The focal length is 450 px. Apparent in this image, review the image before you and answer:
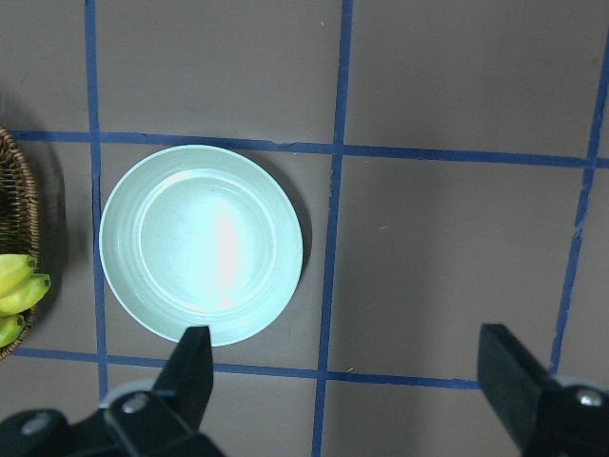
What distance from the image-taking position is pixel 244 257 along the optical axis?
444 millimetres

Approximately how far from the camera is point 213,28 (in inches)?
16.09

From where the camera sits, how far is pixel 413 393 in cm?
47.3

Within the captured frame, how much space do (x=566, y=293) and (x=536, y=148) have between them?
0.150m

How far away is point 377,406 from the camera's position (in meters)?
0.477

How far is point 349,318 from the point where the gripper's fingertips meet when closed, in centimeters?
30.6

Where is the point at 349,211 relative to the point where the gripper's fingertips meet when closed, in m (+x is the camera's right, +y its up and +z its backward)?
(0.025, 0.053, -0.277)

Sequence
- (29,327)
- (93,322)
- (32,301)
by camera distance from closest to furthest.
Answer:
(32,301), (29,327), (93,322)

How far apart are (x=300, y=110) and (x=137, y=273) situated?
0.746ft

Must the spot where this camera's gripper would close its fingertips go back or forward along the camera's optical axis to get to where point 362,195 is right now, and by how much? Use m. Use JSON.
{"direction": "forward", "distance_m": 0.274}

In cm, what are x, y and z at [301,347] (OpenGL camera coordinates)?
(-1.1, -12.7, -46.8)

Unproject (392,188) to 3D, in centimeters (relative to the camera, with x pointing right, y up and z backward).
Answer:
(7.8, 3.8, -43.0)

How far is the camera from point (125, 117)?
0.428 m

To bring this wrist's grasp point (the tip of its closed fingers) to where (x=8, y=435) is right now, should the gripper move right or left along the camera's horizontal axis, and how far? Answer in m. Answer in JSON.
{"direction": "left", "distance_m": 0.073}

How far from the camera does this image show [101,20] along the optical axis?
0.412 m

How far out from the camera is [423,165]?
1.392ft

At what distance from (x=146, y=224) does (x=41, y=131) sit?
0.446 feet

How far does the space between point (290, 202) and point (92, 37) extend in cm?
24.1

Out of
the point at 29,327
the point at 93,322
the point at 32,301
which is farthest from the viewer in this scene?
the point at 93,322

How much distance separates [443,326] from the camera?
45.6 centimetres

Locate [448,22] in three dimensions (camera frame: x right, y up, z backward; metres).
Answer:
(0.123, 0.184, -0.399)

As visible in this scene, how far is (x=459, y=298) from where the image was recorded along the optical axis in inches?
17.68

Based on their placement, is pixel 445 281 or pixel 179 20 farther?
pixel 445 281

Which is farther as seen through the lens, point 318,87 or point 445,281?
point 445,281

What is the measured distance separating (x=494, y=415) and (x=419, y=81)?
35.5cm

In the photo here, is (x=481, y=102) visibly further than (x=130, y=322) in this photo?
No

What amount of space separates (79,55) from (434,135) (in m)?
0.343
